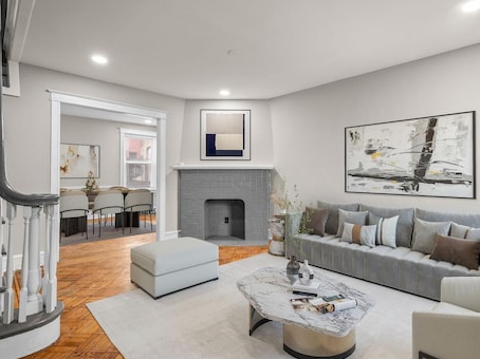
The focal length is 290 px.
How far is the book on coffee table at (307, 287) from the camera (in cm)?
224.6
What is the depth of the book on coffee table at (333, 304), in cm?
201.8
